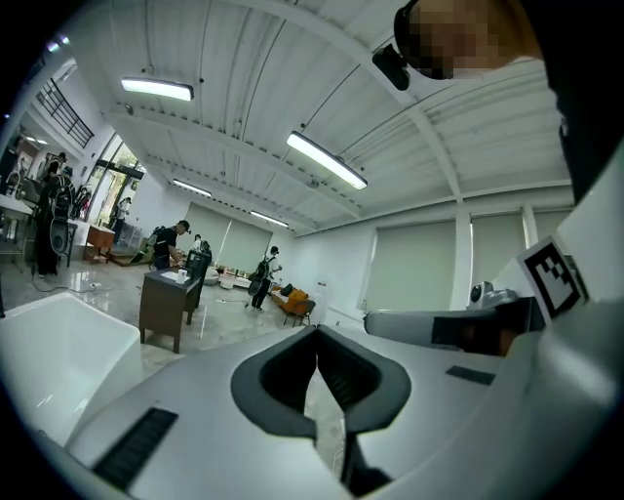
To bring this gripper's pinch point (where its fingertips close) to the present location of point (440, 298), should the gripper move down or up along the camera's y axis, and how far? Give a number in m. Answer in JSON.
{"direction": "down", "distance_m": 0.629}

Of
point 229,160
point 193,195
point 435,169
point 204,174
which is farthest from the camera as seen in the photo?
point 193,195

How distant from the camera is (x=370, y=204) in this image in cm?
283.3

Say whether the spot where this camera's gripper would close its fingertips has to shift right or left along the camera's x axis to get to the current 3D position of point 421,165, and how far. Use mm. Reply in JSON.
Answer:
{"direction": "right", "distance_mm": 1406}

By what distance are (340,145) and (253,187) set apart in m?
2.46

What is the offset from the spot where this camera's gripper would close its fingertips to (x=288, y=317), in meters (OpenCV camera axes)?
(-0.691, 1.635, 3.472)

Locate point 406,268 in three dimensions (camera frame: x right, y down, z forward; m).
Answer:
(1.607, 0.280, 2.358)

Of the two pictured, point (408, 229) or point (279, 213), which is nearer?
point (408, 229)

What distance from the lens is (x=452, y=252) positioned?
1745mm

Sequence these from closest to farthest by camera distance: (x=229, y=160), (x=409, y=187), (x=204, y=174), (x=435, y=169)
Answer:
(x=435, y=169) → (x=409, y=187) → (x=229, y=160) → (x=204, y=174)

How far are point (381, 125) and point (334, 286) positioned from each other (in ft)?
10.42

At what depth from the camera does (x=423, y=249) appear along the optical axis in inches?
85.58

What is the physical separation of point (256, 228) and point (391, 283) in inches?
169.33

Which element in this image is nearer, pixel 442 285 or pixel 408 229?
pixel 442 285

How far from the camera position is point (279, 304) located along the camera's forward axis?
4.12 meters

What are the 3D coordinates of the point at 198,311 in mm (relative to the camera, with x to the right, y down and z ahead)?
(-2087, 1057, 2150)

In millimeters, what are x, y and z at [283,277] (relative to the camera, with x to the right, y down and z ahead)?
(-1112, 908, 5112)

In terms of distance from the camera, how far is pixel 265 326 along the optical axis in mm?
2638

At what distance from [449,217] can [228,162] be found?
4.13 meters

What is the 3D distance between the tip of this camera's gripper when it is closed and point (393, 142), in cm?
208.5

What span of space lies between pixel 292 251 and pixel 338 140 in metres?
4.01

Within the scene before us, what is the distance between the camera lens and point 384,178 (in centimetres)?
202.9

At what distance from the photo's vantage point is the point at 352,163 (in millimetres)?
1952

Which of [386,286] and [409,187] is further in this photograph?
[386,286]

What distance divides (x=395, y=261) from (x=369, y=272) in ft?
1.94

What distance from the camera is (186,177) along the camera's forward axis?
9.299 feet

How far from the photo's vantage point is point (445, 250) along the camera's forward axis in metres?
1.86
